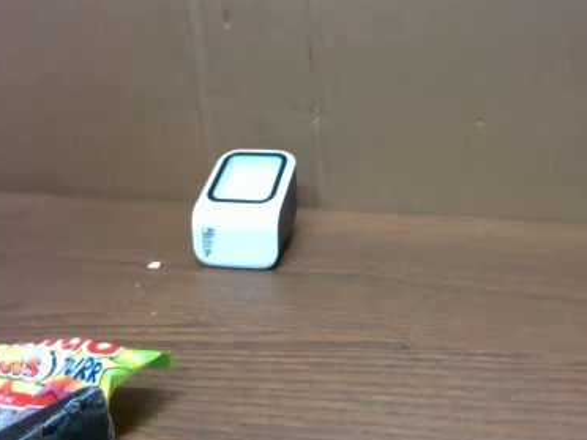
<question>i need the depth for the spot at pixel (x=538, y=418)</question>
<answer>32 cm</answer>
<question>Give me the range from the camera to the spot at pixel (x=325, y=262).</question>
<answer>53 cm</answer>
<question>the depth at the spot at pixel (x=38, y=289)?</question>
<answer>53 cm</answer>
